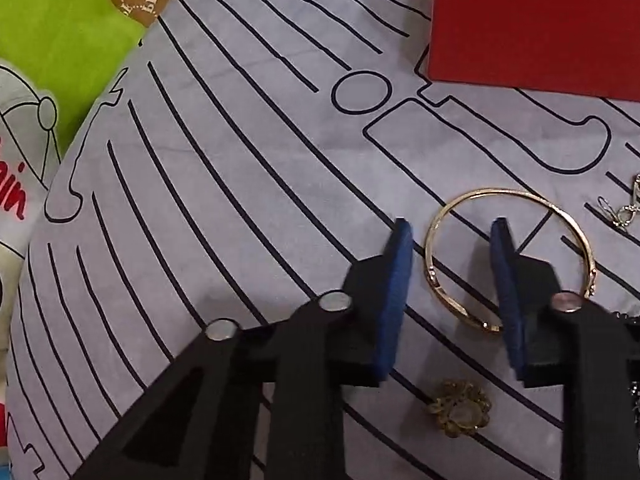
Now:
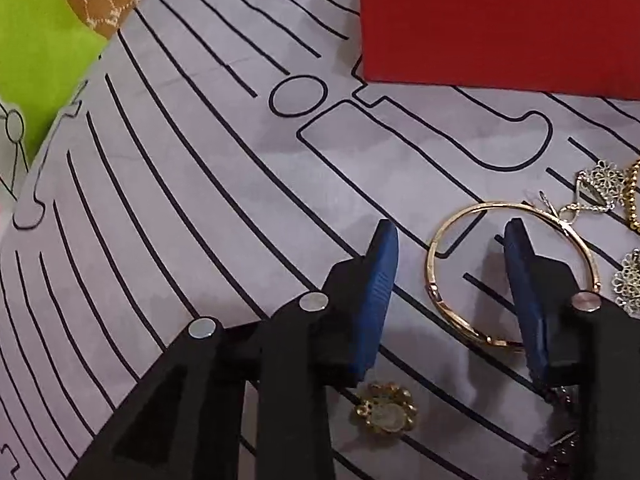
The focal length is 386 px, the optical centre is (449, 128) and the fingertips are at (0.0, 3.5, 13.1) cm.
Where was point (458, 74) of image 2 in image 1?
[519, 76]
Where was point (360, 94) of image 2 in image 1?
[425, 92]
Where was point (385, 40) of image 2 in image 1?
[456, 41]
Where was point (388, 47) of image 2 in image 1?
[458, 48]
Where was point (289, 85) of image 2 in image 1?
[351, 81]
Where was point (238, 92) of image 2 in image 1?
[297, 86]
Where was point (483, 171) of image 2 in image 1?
[548, 173]
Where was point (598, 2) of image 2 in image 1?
out of view
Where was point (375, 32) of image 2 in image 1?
[447, 32]
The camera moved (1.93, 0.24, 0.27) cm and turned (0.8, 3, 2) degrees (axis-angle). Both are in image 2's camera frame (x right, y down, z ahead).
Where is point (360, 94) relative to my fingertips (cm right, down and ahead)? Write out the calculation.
In image 1: (425, 92)
Lens distortion: small
With the camera's turn undone = (425, 92) rotated by (-0.8, -3, -2) degrees = (404, 98)
Parallax in x = 404 - 360 = 44 px
Pixels from centre = 404 - 449 = -45 px
Depth = (focal length * move right - pixels from centre * move ahead) / parallax = (386 * 1.93 - (-45) * 0.27) / 44 = (744.98 - (-12.15)) / 44 = 757.13 / 44 = 17.2 cm
Right of the camera: about -4.1 cm
Down from the camera: about -1.6 cm
Offset = (right, down, depth) - fingertips = (-4.1, -1.6, 17.2) - (0.0, 3.5, 13.1) = (-4.1, -5.1, 4.1) cm
Is that point where the fingertips would close? no
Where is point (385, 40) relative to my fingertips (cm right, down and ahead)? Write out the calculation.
In image 1: (456, 41)
Lens distortion: small
With the camera's turn undone = (456, 41) rotated by (-0.8, -3, -2) degrees = (433, 47)
Parallax in x = 433 - 385 = 48 px
Pixels from centre = 433 - 449 = -16 px
Depth = (focal length * move right - pixels from centre * move ahead) / parallax = (386 * 1.93 - (-16) * 0.27) / 48 = (744.98 - (-4.32)) / 48 = 749.3 / 48 = 15.6 cm
Right of the camera: about -2.7 cm
Down from the camera: about -3.7 cm
Offset = (right, down, depth) - fingertips = (-2.7, -3.7, 15.6) - (0.0, 3.5, 13.1) = (-2.7, -7.2, 2.5) cm
Is that point where the fingertips would close? no
